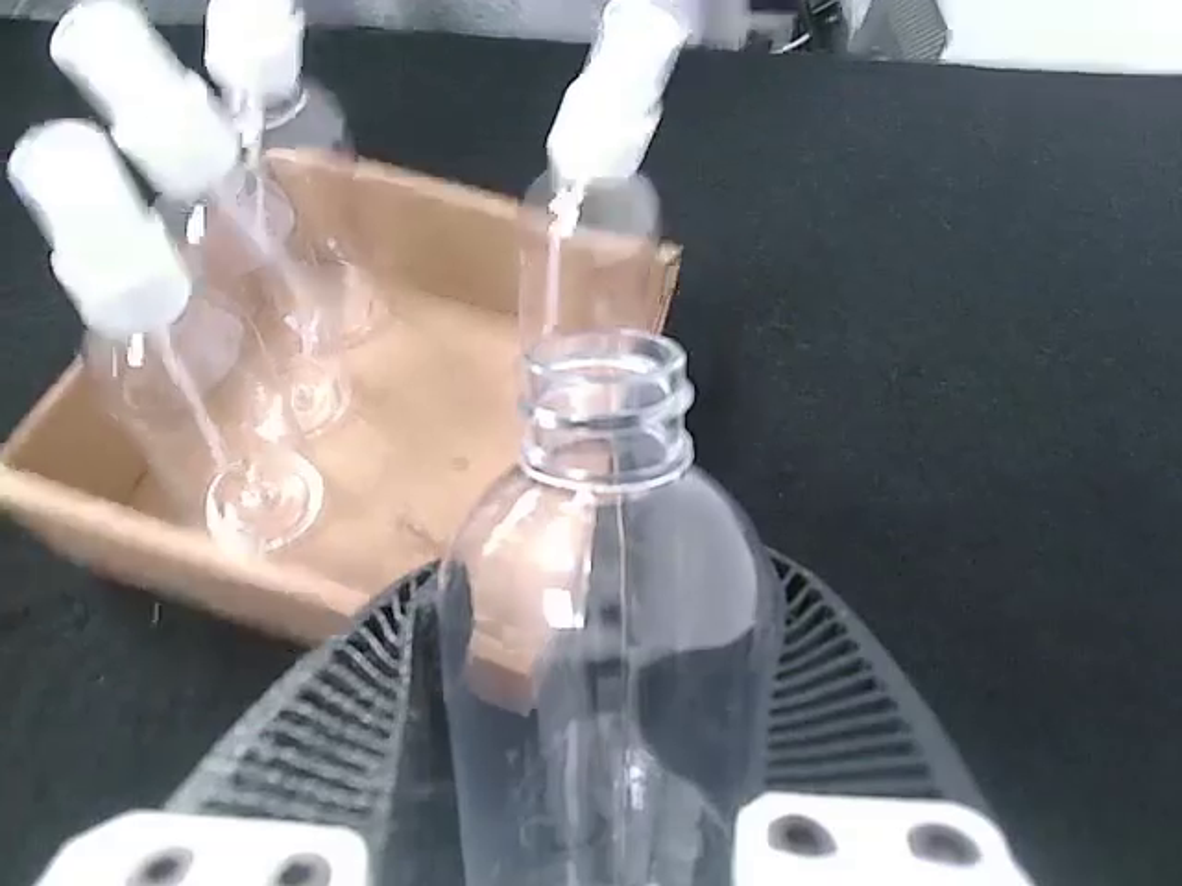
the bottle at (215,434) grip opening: 0.036 m
